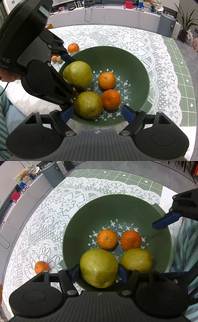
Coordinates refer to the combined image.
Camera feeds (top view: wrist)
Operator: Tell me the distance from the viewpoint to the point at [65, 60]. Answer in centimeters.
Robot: Roughly 19.9 centimeters.
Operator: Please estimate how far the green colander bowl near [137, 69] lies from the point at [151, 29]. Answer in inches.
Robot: Roughly 58.6 inches.
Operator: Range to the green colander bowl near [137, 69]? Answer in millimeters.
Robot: Roughly 211 millimeters.
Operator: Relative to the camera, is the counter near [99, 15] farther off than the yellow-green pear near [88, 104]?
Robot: Yes.
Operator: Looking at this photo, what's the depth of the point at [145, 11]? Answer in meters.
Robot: Roughly 1.054 meters.
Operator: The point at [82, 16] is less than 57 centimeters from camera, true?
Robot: No.
